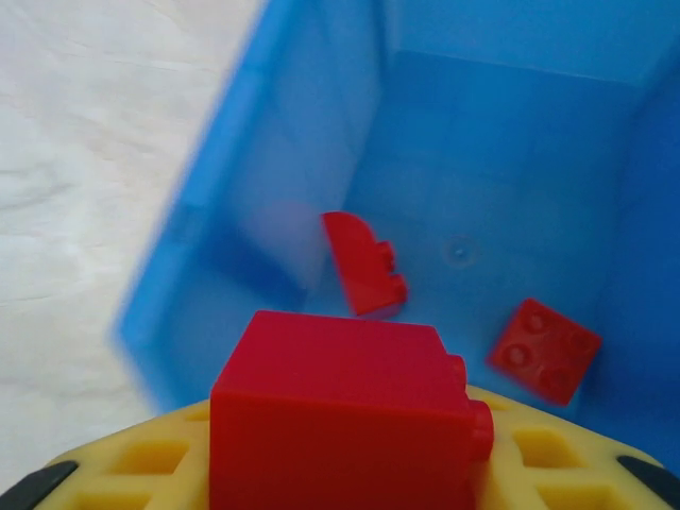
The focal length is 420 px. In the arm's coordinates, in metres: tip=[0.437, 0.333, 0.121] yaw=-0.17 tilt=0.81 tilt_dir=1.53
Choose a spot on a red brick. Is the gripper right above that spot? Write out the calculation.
Red brick: pixel (340, 409)
Going straight down, the gripper lands at: (341, 413)
Offset right in the image ≈ 0.005 m
Offset up in the image ≈ 0.001 m
Image right, in the arm's axes = (cos(yaw), sin(yaw)) = (cos(-0.17), sin(-0.17)) = (0.986, -0.169)
Image up, in the arm's axes = (-sin(yaw), cos(yaw)) = (0.169, 0.986)
Move = offset right * image right + offset up * image up = 0.005 * (0.986, -0.169) + 0.001 * (0.169, 0.986) = (0.005, 0.000) m
New position = tip + move = (0.437, 0.333) + (0.005, 0.000) = (0.442, 0.333) m
Distance to move = sqrt(0.005^2 + 0.000^2) = 0.005 m
Lined up (within 0.02 m)? 0.005 < 0.02, so yes
